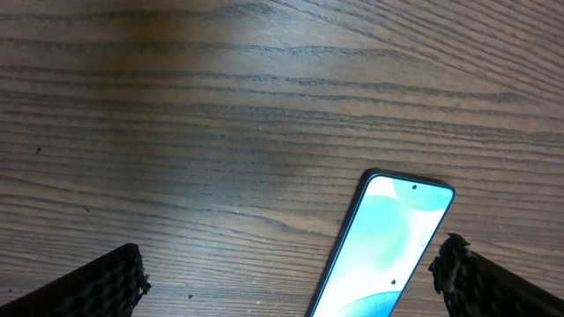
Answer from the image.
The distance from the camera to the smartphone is 21 cm.
